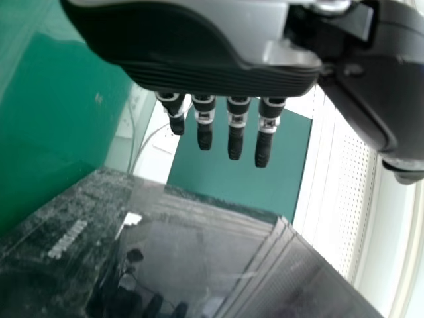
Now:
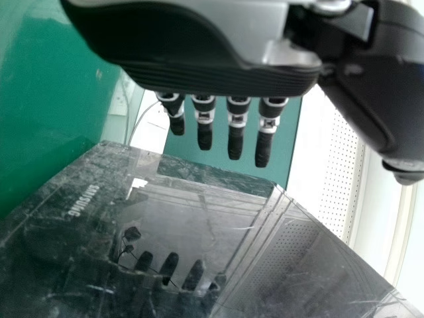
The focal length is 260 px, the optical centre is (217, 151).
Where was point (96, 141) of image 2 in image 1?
[97, 166]
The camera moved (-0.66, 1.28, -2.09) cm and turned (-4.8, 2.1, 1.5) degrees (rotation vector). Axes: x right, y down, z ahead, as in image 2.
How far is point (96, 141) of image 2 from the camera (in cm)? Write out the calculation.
Match in image 1: (97, 166)
Lens distortion: too large to triangulate
Depth ≈ 35.7 cm
